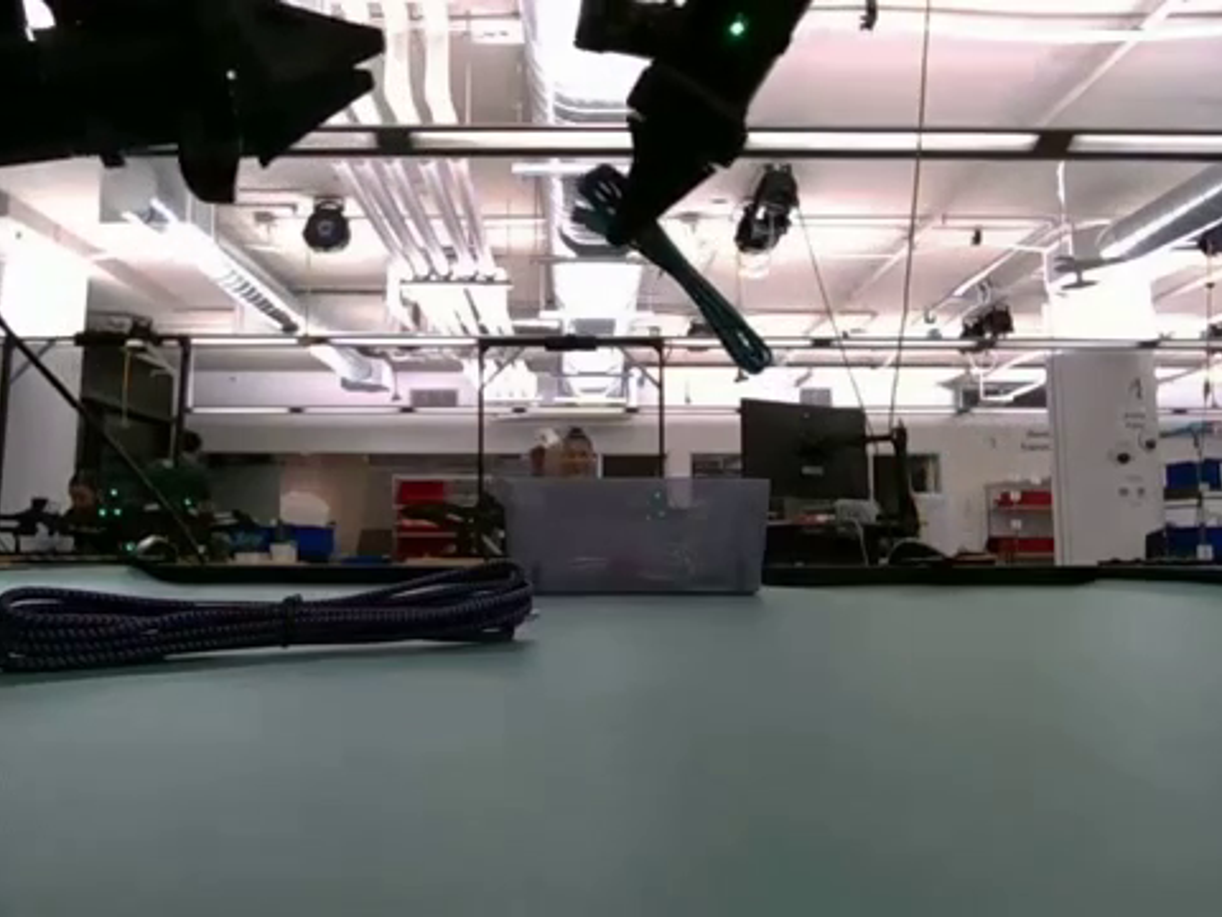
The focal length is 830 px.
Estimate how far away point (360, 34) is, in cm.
42.3
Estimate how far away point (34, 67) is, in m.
0.364
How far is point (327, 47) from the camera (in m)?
0.411
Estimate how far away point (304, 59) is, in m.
0.402
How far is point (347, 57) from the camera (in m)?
0.417
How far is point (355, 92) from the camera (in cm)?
46.5
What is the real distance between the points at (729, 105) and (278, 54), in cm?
21.9
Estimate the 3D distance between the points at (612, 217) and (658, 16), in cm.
11.2
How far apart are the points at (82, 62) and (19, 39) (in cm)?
2.6
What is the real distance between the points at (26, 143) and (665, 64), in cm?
29.7
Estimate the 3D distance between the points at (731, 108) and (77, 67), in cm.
30.0
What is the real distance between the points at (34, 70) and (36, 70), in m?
0.003
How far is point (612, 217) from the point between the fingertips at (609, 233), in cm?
1.4
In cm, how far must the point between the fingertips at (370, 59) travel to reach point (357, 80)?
1.9
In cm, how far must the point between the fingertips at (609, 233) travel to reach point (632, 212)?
2.3
